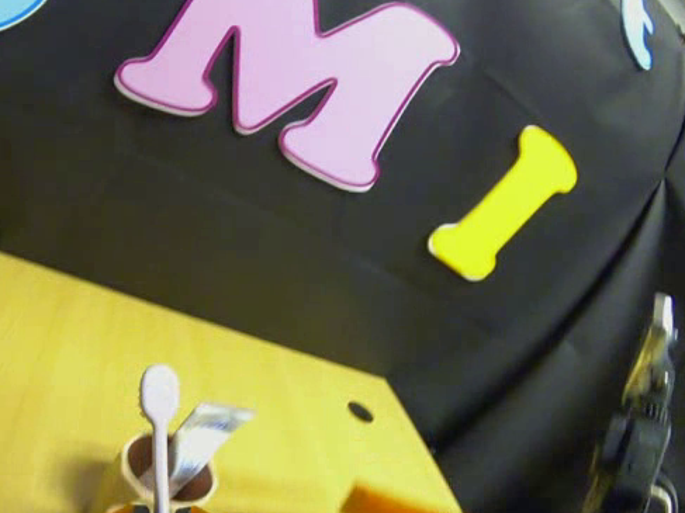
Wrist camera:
Out of point (208, 315) and point (41, 380), closest to the camera is point (41, 380).
Point (10, 166) appears at a camera distance of 17.3 inches.
The distance from the camera to point (390, 246) exceeds that to point (356, 474) by 5.7 inches.
